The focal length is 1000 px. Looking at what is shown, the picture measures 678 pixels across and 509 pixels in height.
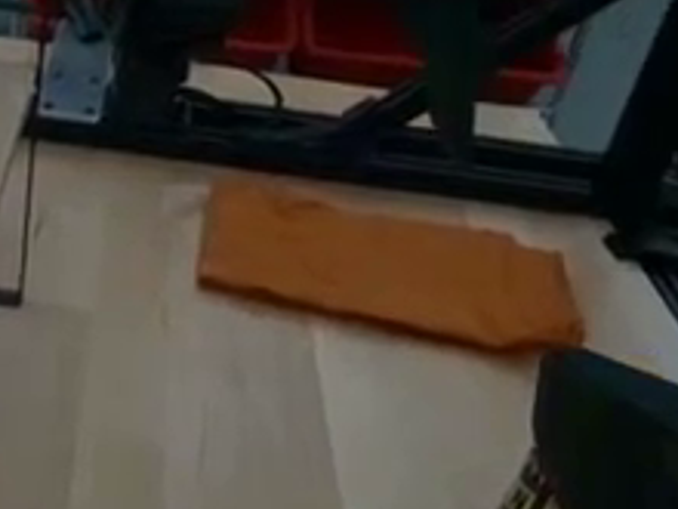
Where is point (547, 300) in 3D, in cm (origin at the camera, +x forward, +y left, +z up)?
(66.7, -12.3, -2.8)

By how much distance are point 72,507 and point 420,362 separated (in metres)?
0.233

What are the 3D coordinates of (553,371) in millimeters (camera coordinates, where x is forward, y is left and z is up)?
(114, -22, -12)

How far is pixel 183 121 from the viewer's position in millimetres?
739

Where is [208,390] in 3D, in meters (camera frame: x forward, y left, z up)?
(0.526, 0.070, -0.071)

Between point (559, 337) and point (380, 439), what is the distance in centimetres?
16.0

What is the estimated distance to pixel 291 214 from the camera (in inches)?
26.94

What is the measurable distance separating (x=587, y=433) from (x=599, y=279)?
24.97 inches

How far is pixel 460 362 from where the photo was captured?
0.607 m

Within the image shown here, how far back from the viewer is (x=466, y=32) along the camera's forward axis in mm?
339

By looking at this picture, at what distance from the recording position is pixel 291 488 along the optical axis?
1.594ft

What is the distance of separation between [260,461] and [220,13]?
0.319 meters

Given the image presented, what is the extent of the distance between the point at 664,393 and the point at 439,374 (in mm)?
495

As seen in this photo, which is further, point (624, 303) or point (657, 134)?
point (657, 134)

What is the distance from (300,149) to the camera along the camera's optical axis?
0.745m

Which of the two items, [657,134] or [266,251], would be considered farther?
[657,134]

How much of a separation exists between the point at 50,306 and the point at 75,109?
0.220m

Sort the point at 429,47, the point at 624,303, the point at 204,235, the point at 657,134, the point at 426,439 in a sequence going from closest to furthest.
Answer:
1. the point at 429,47
2. the point at 426,439
3. the point at 204,235
4. the point at 624,303
5. the point at 657,134

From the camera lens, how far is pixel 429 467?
0.526 m

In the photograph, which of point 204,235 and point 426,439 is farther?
point 204,235

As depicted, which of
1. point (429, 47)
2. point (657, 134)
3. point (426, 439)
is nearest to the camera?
point (429, 47)

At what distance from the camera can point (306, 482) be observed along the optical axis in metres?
0.493

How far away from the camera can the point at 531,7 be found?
0.727 m
